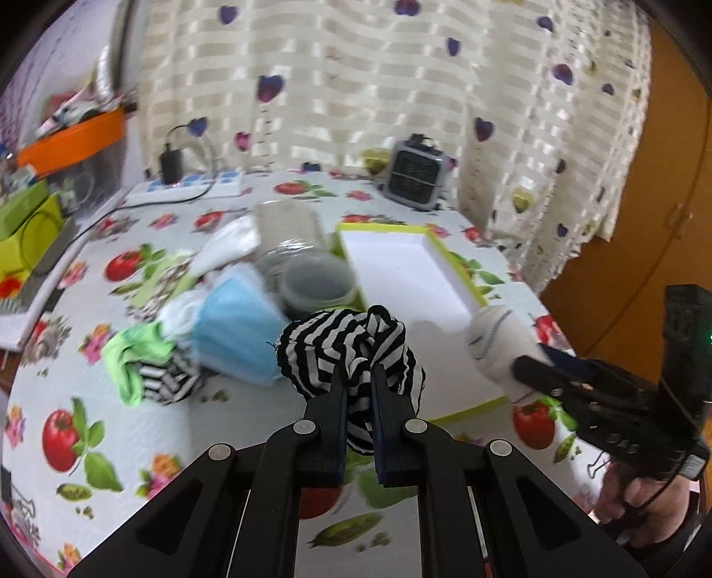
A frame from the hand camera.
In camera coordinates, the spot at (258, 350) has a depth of 8 inches.
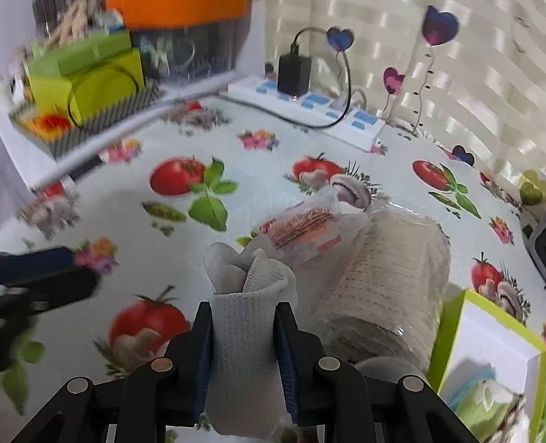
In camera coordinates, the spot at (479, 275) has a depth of 10 inches.
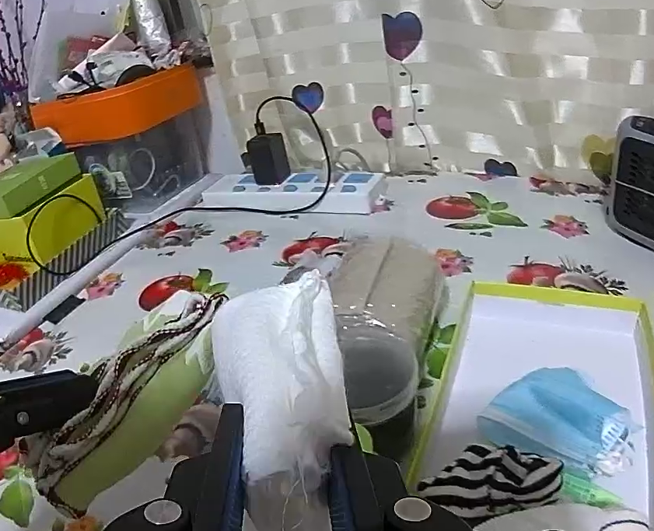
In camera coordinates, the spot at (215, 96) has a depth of 31 inches.
